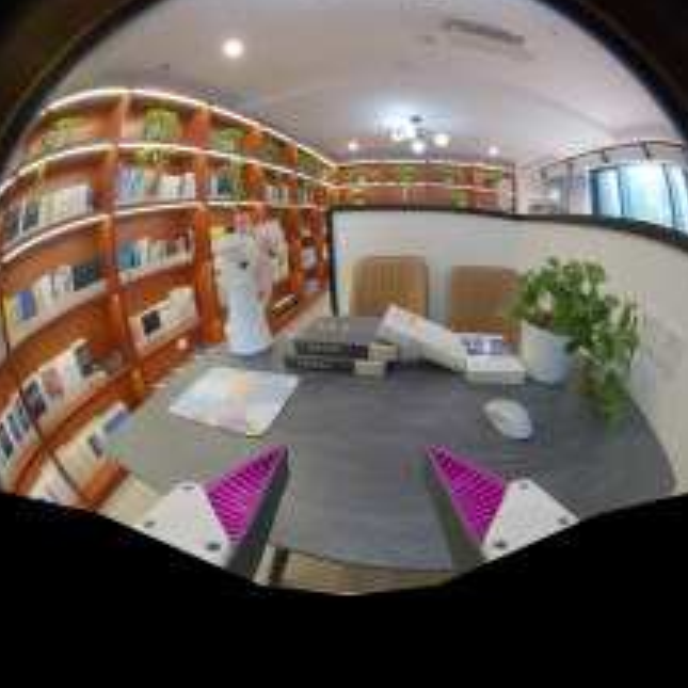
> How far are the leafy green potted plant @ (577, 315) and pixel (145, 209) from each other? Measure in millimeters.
The distance separating the leafy green potted plant @ (577, 315) and pixel (145, 209) is roughly 1997 millimeters.
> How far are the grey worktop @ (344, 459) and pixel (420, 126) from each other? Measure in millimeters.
The distance separating the grey worktop @ (344, 459) and pixel (420, 126) is roughly 3576 millimeters.
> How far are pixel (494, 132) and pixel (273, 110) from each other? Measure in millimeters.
The distance separating pixel (494, 132) and pixel (273, 110) is roughly 2529 millimeters.
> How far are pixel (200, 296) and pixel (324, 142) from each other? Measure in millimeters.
The distance separating pixel (200, 296) and pixel (324, 142) is roughly 2940 millimeters.
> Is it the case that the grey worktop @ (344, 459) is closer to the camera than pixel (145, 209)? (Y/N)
Y
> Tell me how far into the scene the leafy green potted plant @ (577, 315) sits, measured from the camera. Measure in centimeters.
Relative to the camera, the leafy green potted plant @ (577, 315) sits at a depth of 37.9 centimeters.
